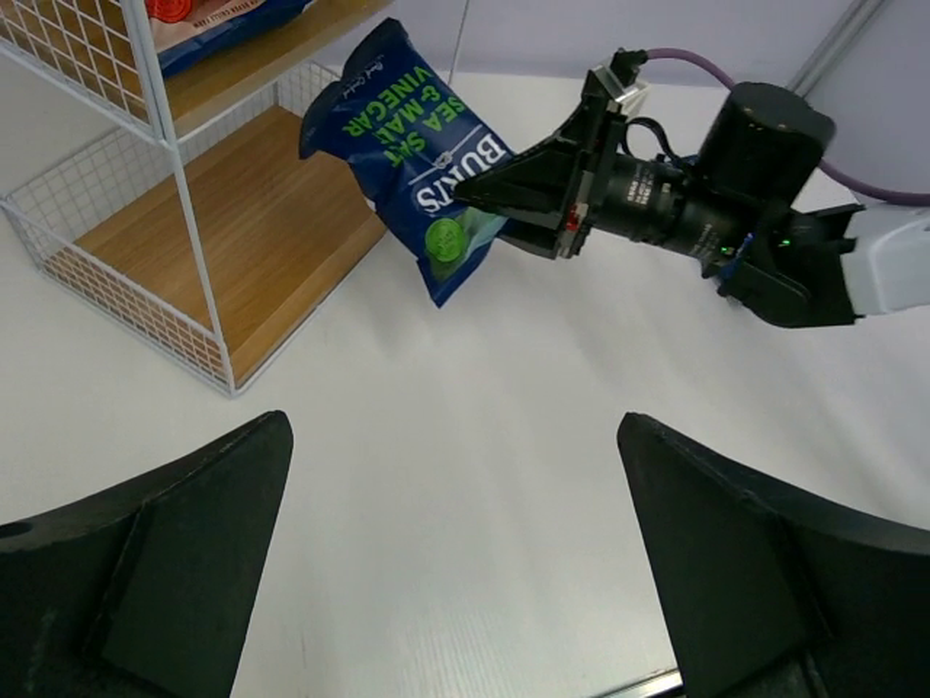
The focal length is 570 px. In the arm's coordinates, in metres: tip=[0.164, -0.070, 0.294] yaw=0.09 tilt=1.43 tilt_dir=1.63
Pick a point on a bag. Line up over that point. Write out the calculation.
Bag: at (409, 138)
Going straight down, the gripper lands at: (371, 600)
Gap right in the image: about -0.014 m, after correcting for the viewing angle (in raw pixels, the point is right of the landing spot)
Gap up in the image: about 0.277 m
Image right, in the arm's axes = (cos(yaw), sin(yaw)) = (cos(0.09), sin(0.09)) = (0.996, 0.090)
Image up, in the arm's axes = (-sin(yaw), cos(yaw)) = (-0.090, 0.996)
Move = gap right * image right + gap up * image up = -0.014 * (0.996, 0.090) + 0.277 * (-0.090, 0.996) = (-0.039, 0.275) m
New position = tip + move = (0.164, -0.070) + (-0.039, 0.275) = (0.125, 0.205) m
Distance to move = sqrt((-0.039)^2 + 0.275^2) = 0.278 m
Lined up before the move (within 0.02 m)? 0.278 >= 0.02, so no
